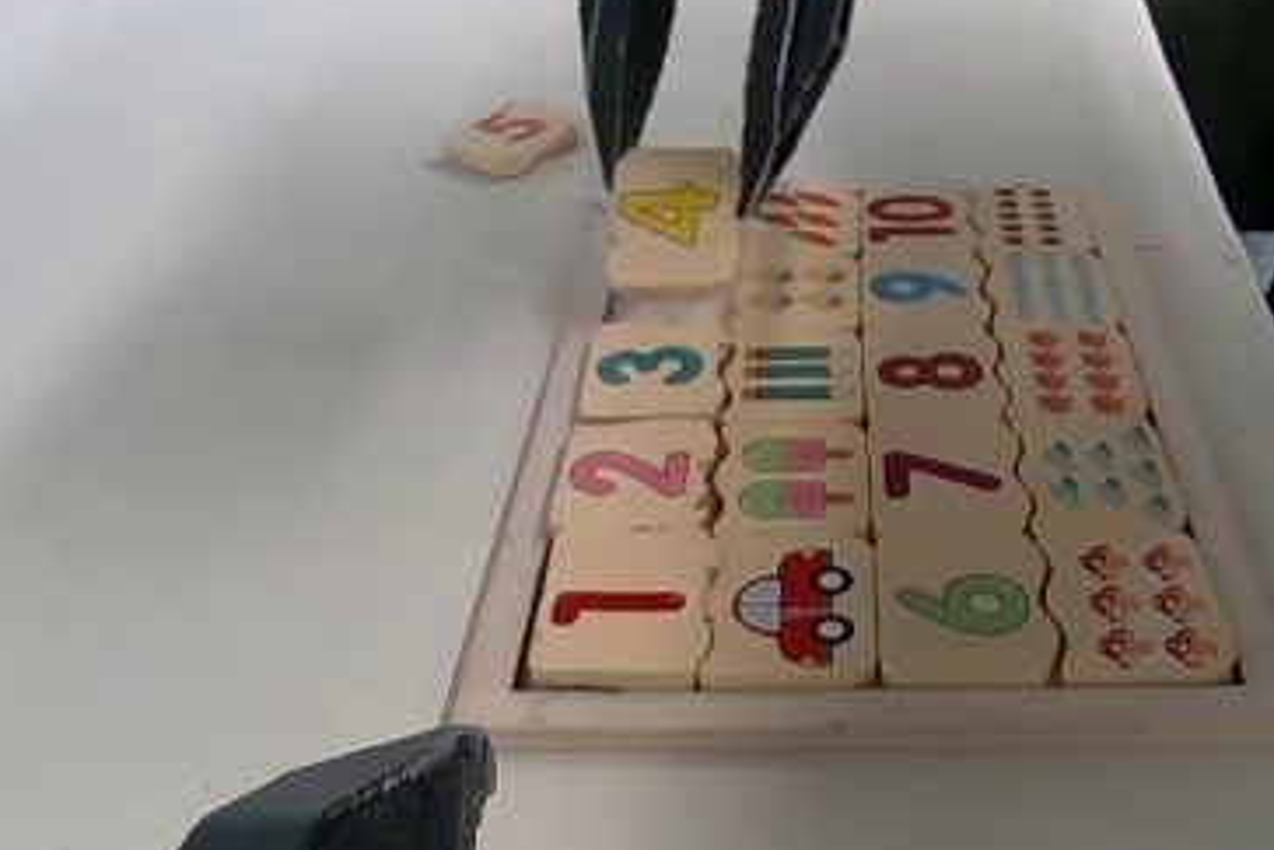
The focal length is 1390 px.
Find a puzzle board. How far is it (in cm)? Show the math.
Pixel: (939, 519)
Opposite edges: (519, 466), (1212, 466)
Size in the image = 1212 - 519 = 693 px
Real size ~ 13.5 cm
Depth = focal length * real size / size in the image = 1390 * 13.5 / 693 = 27.1 cm
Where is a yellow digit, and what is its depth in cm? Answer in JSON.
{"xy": [666, 211], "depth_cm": 31.6}
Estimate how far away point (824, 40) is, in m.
0.303
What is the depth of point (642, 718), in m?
0.217
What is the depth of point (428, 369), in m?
0.301
